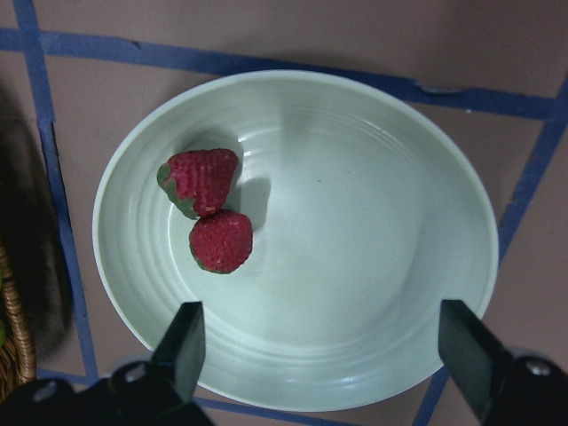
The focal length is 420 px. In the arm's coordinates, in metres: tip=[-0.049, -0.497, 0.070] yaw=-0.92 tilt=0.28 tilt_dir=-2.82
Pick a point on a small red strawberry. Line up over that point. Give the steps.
Small red strawberry: at (222, 235)
Spot straight below the gripper: (326, 232)
Gap right in the image ≈ -0.048 m
Gap up in the image ≈ 0.008 m
Image right, in the arm's axes = (cos(yaw), sin(yaw)) = (cos(-0.92), sin(-0.92)) = (0.606, -0.796)
Image up, in the arm's axes = (-sin(yaw), cos(yaw)) = (0.796, 0.606)
Move = gap right × image right + gap up × image up = -0.048 × (0.606, -0.796) + 0.008 × (0.796, 0.606) = (-0.023, 0.043) m
Target = tip + move = (-0.049, -0.497) + (-0.023, 0.043) = (-0.072, -0.454) m
Length of the move = √((-0.023)² + 0.043²) = 0.049 m
Lined up already (within 0.02 m)? 0.049 ≥ 0.02, so no
